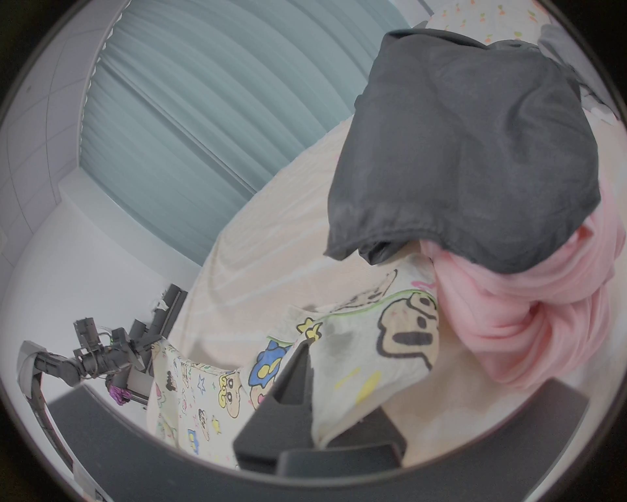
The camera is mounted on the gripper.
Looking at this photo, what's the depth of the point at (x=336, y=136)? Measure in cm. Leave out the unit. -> 54.3
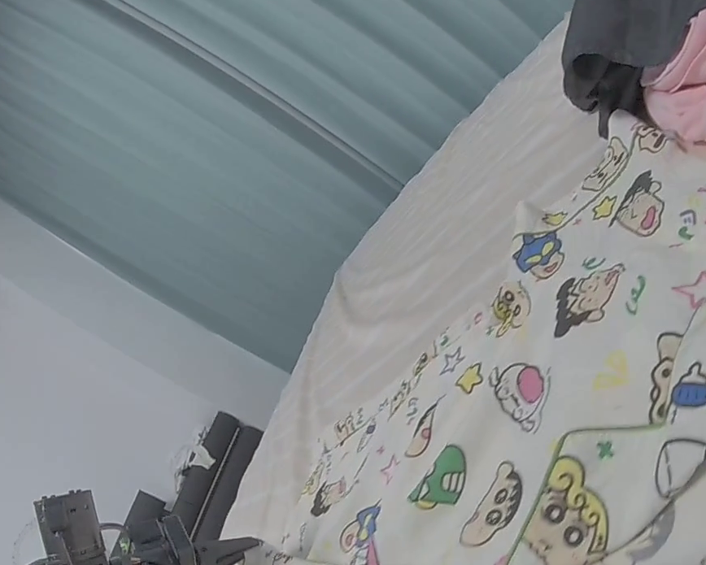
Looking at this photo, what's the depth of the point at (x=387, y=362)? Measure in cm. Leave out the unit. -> 52.4
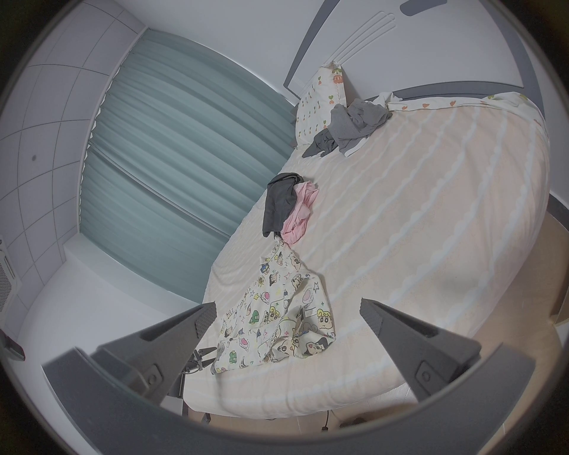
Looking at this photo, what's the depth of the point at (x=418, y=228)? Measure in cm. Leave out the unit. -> 21.2
